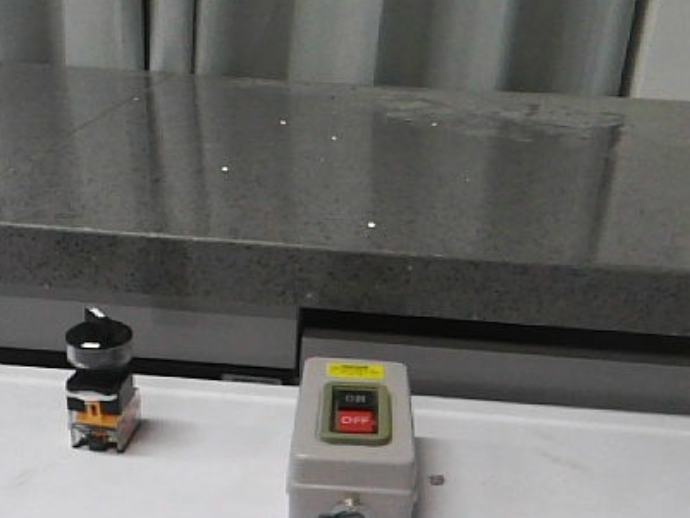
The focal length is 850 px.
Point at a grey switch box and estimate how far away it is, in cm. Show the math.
Position in the image: (353, 453)
Endpoints: (292, 447), (419, 456)
Size in pixels = √((419 − 292)² + (456 − 447)²) = 127 px
Actual size ≈ 5.8 cm
Distance = focal length × actual size / size in pixels = 850 × 5.8 / 127 = 38.8 cm
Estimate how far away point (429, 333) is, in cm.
52.6
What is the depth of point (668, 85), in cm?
103.1
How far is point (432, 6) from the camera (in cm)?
107.8
